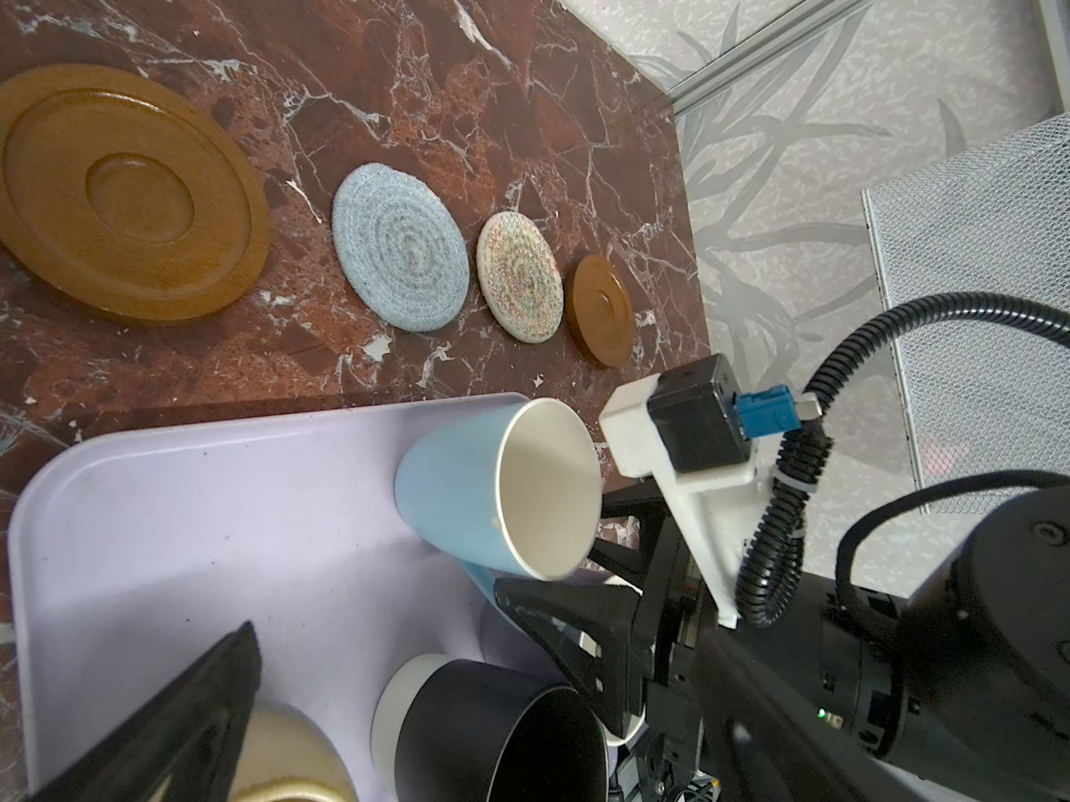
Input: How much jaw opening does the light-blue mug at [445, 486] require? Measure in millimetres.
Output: 77 mm
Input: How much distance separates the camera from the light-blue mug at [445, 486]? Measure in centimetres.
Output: 23.0 cm
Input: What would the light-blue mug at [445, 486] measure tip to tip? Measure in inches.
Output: 4.5 in
